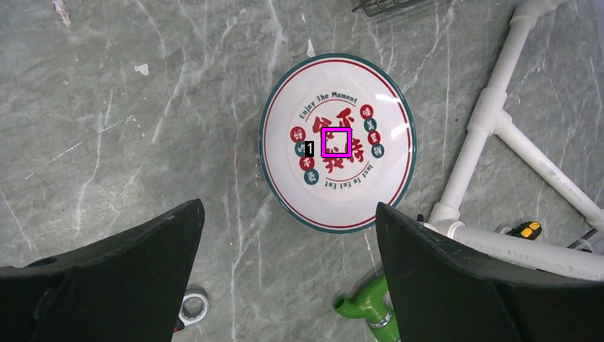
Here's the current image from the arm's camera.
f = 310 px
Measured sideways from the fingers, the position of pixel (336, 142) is 5 centimeters to the right.
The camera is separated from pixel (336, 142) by 36 centimeters.
